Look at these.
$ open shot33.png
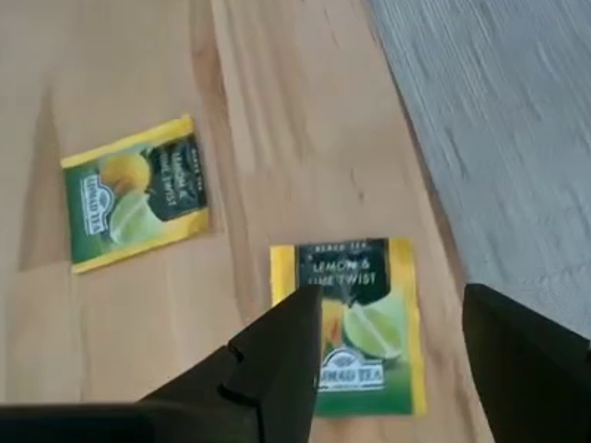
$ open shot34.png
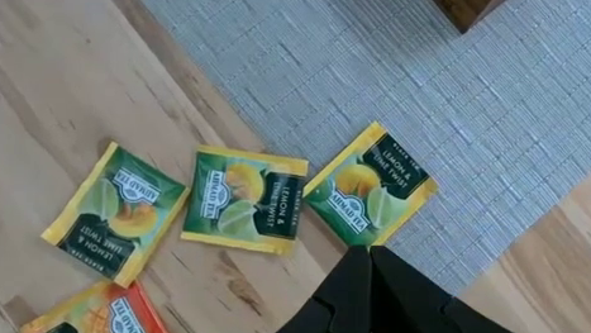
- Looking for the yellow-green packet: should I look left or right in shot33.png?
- Left.
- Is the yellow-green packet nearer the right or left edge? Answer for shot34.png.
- Left.
